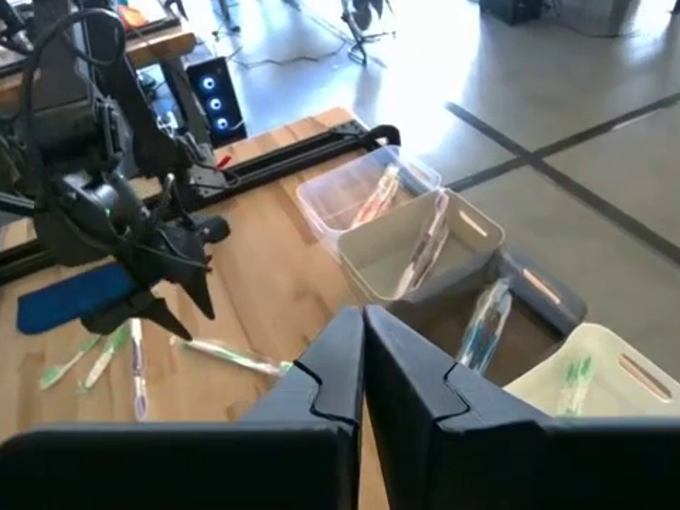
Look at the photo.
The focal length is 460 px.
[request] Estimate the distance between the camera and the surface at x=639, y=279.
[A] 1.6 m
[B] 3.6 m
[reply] A
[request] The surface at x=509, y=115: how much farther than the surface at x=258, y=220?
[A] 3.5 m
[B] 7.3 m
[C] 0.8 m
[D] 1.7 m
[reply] D
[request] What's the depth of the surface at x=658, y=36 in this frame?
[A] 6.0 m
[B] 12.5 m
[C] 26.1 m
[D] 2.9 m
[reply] D
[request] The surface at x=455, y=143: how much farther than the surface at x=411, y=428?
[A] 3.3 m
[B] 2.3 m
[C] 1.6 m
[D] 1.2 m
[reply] B
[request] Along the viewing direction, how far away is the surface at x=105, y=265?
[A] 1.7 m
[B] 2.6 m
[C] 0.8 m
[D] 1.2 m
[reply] C
